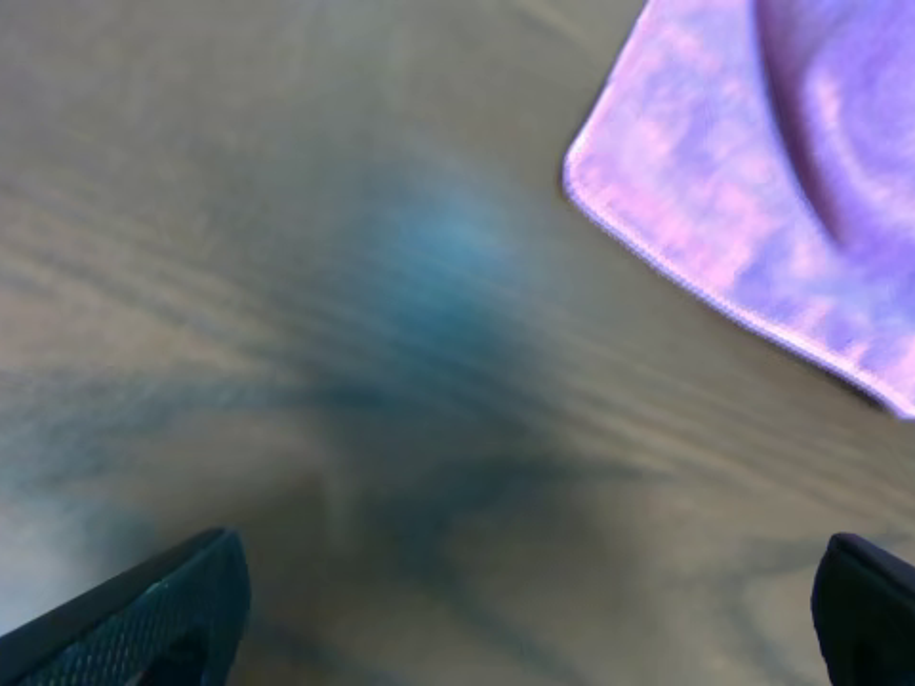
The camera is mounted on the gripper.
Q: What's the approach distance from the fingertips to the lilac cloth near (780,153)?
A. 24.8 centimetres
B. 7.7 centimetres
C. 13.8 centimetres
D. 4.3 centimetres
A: A
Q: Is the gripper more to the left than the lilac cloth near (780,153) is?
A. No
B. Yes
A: B
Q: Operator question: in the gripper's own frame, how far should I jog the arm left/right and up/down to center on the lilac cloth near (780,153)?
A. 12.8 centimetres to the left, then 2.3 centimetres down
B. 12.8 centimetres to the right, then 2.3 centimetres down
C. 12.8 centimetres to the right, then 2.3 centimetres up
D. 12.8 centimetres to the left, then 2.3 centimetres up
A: C
